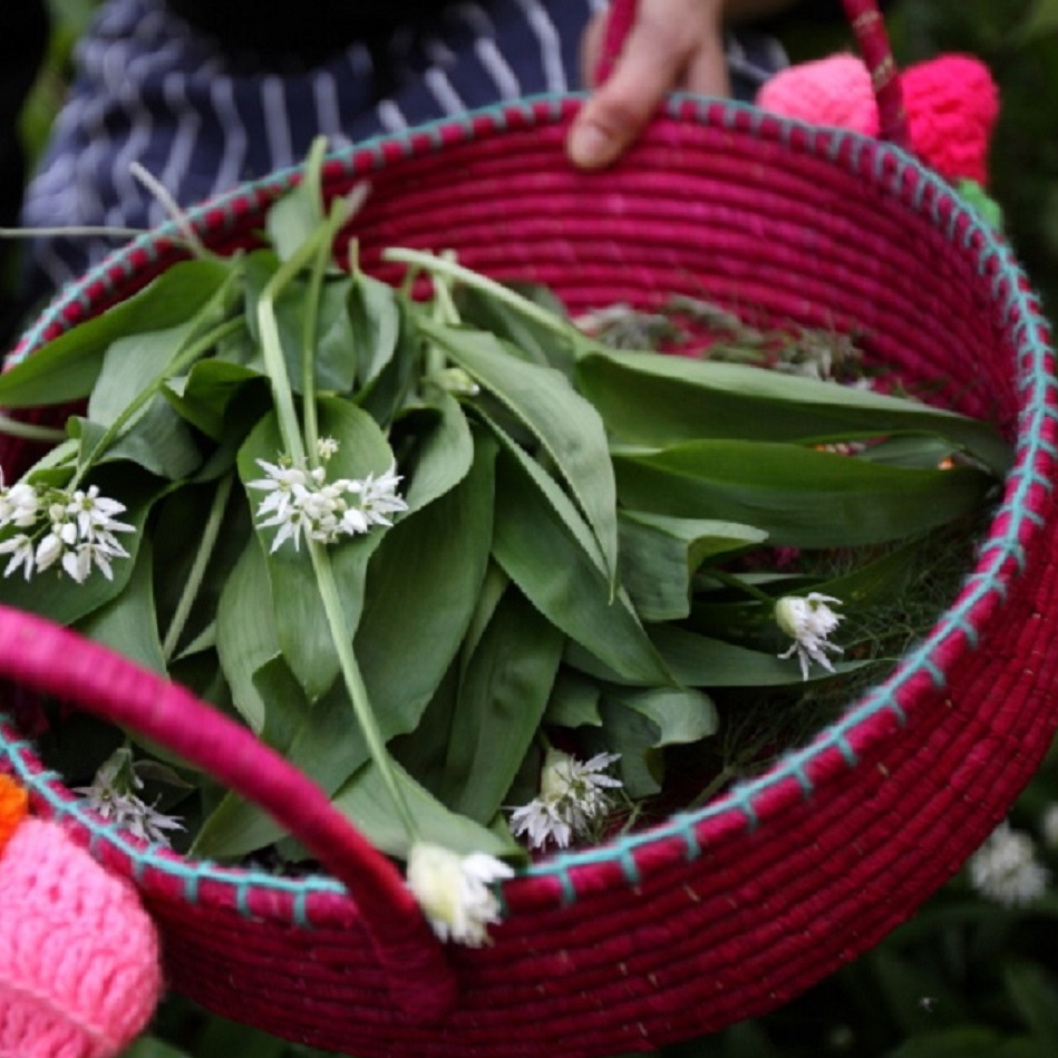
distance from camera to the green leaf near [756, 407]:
81.1 cm
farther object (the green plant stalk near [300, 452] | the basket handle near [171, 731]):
the green plant stalk
